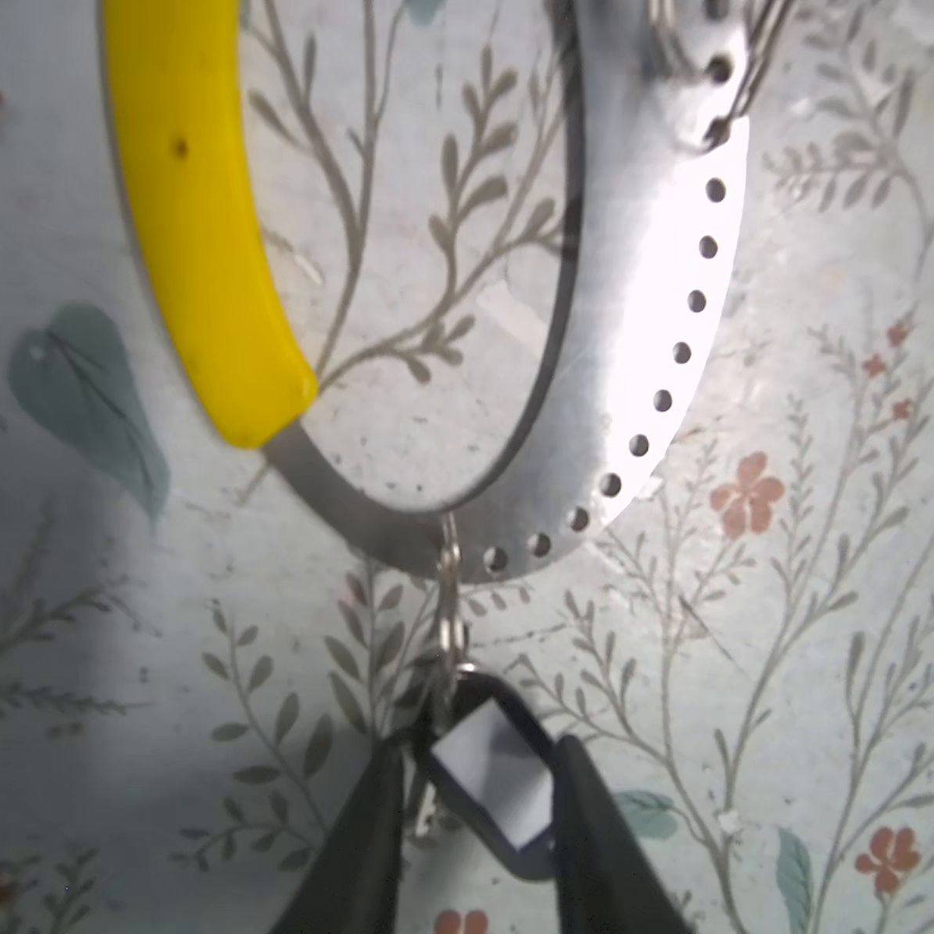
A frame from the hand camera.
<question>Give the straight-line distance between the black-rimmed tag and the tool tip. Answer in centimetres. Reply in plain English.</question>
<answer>Straight-line range from the fingertips to the black-rimmed tag: 0.8cm.</answer>
